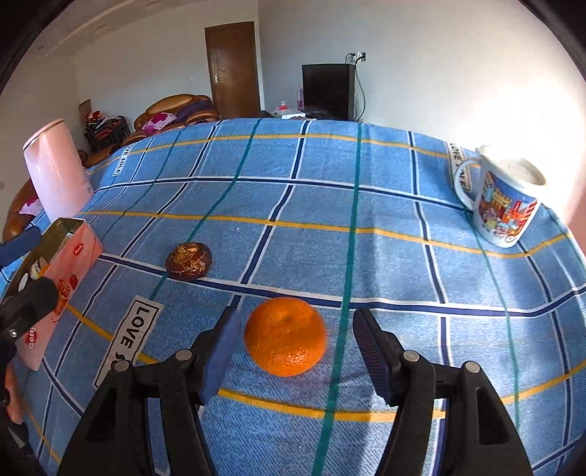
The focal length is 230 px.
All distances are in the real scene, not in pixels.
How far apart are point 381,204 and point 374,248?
7.8cm

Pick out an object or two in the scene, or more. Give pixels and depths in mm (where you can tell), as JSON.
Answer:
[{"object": "blue checked cloth", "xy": [366, 256], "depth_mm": 181}, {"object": "dark brown round fruit", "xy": [189, 262], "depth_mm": 167}, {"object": "tall pink tumbler", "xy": [55, 168]}, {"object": "printed white mug", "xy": [502, 205]}, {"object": "pink tin", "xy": [70, 264]}, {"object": "orange", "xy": [286, 337], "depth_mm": 107}]

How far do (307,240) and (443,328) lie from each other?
0.14 meters

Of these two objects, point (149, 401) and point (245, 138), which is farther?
point (245, 138)

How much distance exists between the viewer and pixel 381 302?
0.15 m

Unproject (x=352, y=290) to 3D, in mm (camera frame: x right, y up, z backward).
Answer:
(42, -28, -160)

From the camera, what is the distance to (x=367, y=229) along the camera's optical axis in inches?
8.03

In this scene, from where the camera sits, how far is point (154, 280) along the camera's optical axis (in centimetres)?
17.5

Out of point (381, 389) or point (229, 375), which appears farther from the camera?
point (229, 375)

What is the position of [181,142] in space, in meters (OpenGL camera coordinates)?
(-0.200, 0.193, -0.323)

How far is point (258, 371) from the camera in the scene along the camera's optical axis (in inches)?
4.87

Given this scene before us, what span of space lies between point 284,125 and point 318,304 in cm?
26.7

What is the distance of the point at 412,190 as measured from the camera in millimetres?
248

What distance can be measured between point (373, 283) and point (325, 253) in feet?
0.16

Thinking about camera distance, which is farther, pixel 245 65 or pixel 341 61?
pixel 245 65

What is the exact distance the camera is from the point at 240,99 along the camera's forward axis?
3.40 m

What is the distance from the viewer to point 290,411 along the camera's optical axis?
104 millimetres

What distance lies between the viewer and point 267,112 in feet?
11.79
